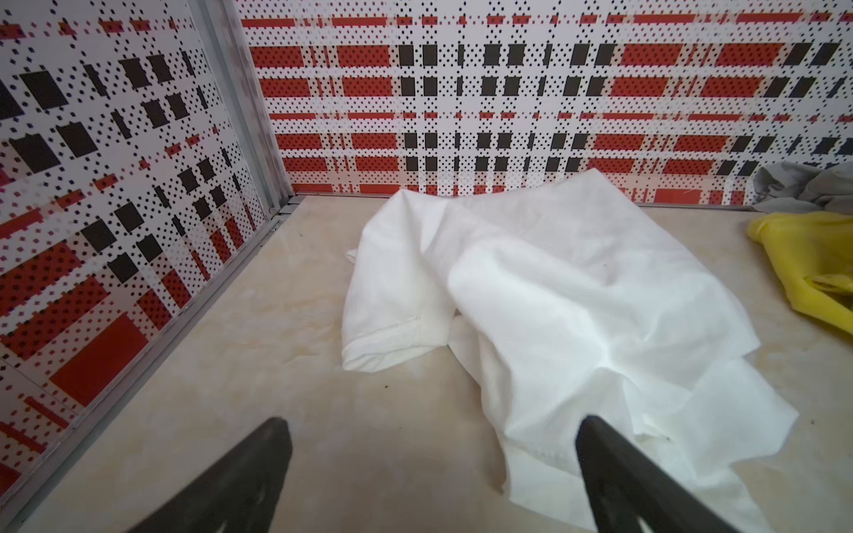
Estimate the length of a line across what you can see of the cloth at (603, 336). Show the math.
Physical size ≈ 16.7 cm
Endpoints: (505, 459), (679, 242)
Apparent size = sqrt((679 - 505)^2 + (459 - 242)^2) = 278 px
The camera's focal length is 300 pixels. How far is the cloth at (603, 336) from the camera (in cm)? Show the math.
Distance = focal length * physical size / apparent size = 300 * 16.7 / 278 = 18.0 cm
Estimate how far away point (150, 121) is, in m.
0.306
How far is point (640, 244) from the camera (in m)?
0.195
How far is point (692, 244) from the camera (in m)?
0.355
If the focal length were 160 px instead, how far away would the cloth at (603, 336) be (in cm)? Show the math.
Distance = focal length * physical size / apparent size = 160 * 16.7 / 278 = 9.6 cm
